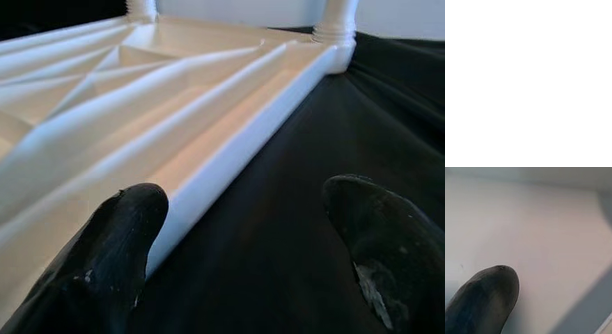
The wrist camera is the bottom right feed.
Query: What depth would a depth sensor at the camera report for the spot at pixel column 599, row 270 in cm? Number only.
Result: 11.3
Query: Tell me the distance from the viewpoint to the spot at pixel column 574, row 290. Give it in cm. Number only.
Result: 10.9
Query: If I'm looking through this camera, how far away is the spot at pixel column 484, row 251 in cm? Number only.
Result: 12.7
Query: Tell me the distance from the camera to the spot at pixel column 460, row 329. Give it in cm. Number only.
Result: 6.4
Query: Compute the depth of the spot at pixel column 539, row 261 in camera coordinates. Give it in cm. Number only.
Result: 11.2
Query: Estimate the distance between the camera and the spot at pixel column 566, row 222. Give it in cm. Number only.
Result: 12.5
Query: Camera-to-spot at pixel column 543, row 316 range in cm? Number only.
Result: 10.6
